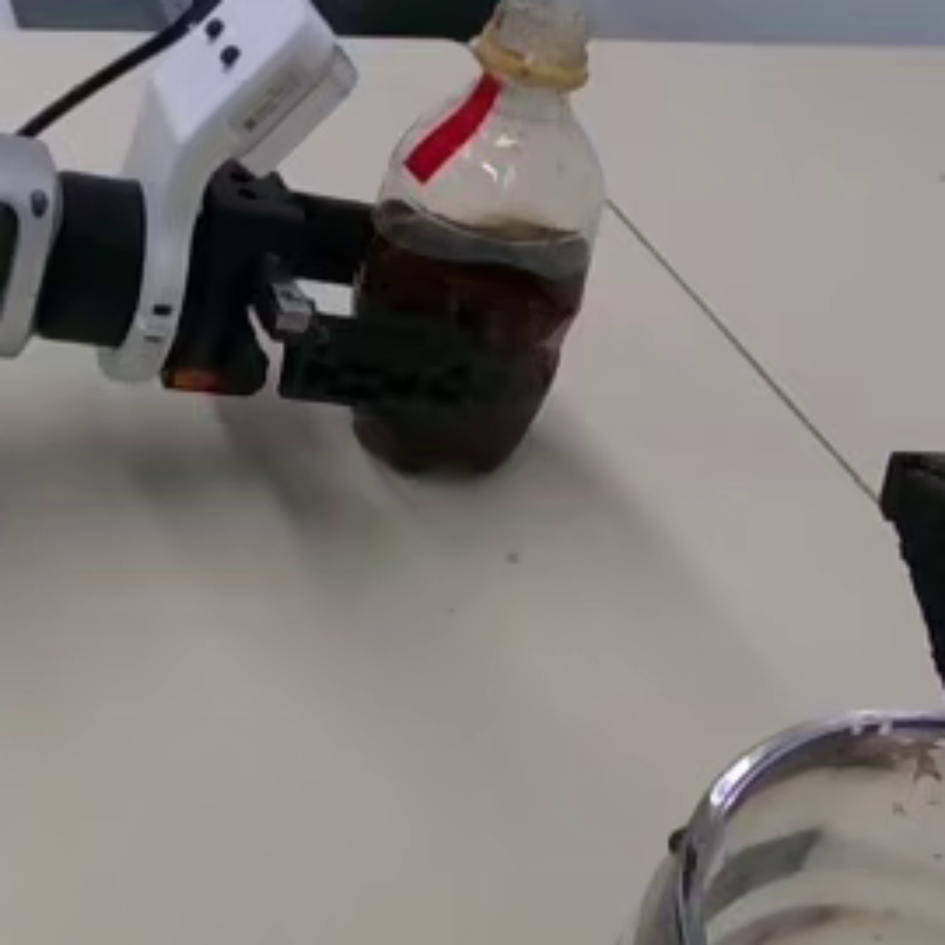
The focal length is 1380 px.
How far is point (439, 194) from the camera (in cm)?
37.8
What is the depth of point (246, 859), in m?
0.311
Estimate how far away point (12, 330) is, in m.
0.373
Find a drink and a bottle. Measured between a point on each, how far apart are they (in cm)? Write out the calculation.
Drink: at (502, 281), depth: about 38.5 cm
Bottle: at (488, 211), depth: about 37.2 cm
Gap across the image: about 1.9 cm
Depth gap = 38.5 - 37.2 = 1.3 cm
Distance = sqrt(gap across the image^2 + depth gap^2) = sqrt(1.9^2 + 1.3^2) = 2.3 cm
